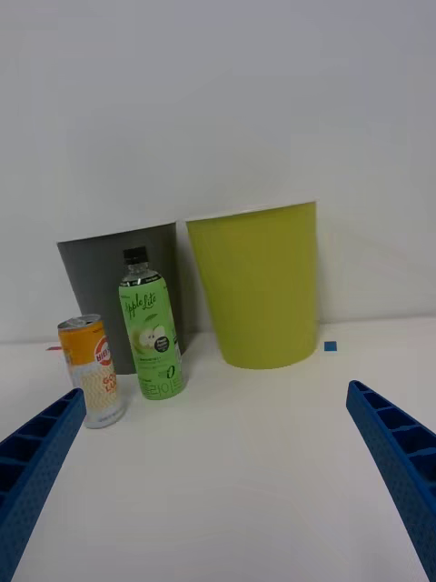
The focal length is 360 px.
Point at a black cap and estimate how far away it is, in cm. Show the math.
Location: (140, 253)
Edge pixels: (123, 257), (147, 253)
Size in the image = sqrt((147 - 123)^2 + (257 - 253)^2) = 24 px
Actual size: about 3.0 cm
Distance from the camera = focal length * actual size / size in the image = 360 * 3.0 / 24 = 45.0 cm
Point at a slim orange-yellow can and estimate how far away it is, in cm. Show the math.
Location: (85, 346)
Edge pixels: (77, 317), (107, 424)
Size in the image = sqrt((107 - 77)^2 + (424 - 317)^2) = 111 px
Actual size: about 13.7 cm
Distance from the camera = focal length * actual size / size in the image = 360 * 13.7 / 111 = 44.4 cm
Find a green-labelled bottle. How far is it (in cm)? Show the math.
Location: (144, 300)
Edge pixels: (134, 248), (164, 397)
Size in the image = sqrt((164 - 134)^2 + (397 - 248)^2) = 152 px
Actual size: about 20.3 cm
Distance from the camera = focal length * actual size / size in the image = 360 * 20.3 / 152 = 48.1 cm
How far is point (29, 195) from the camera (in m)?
0.687
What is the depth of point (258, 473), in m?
0.326
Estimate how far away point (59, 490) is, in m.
0.345
